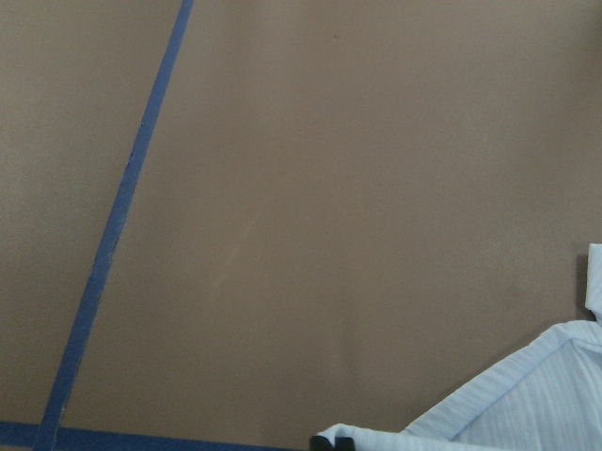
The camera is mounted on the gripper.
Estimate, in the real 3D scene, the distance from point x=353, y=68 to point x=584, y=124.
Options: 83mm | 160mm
160mm
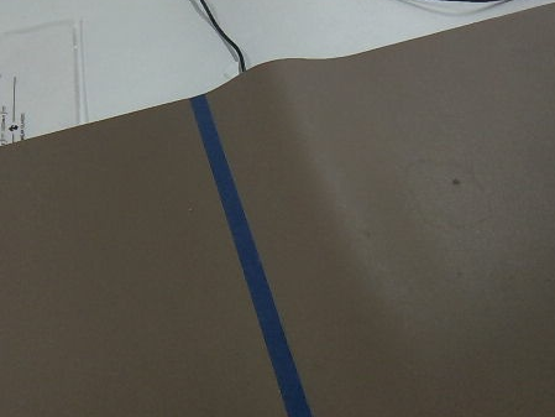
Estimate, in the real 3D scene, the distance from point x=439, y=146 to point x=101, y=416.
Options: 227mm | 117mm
227mm
